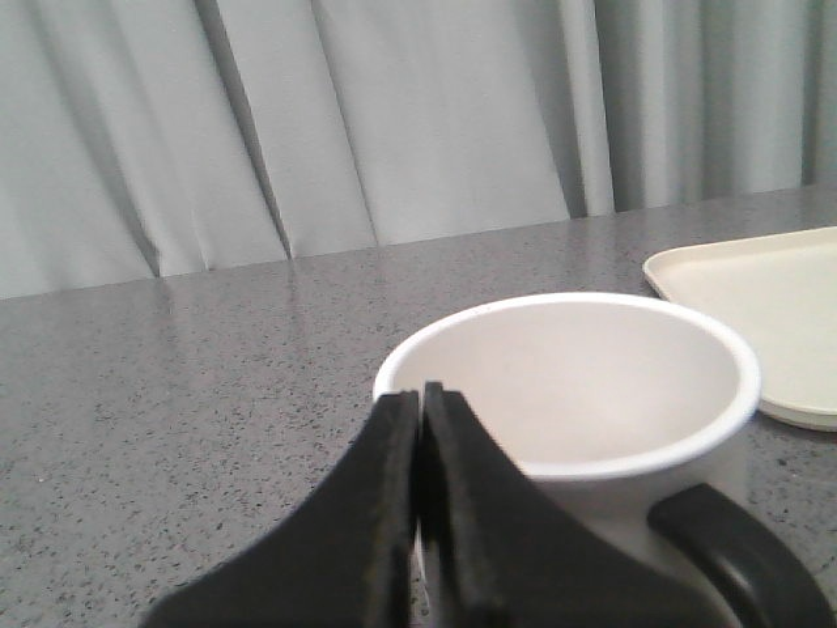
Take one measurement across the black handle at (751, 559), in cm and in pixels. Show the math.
Actual size ≈ 1.6 cm
Edge pixels: (718, 591), (777, 536)
Size in the image = √((777 - 718)² + (591 - 536)²) = 81 px
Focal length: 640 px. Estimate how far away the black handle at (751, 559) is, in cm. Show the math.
Distance = focal length × actual size / size in the image = 640 × 1.6 / 81 = 12.6 cm
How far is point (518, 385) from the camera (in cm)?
21.2
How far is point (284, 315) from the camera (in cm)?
49.6
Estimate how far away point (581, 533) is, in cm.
7.0
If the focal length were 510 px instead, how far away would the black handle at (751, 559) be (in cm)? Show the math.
Distance = focal length × actual size / size in the image = 510 × 1.6 / 81 = 10.1 cm
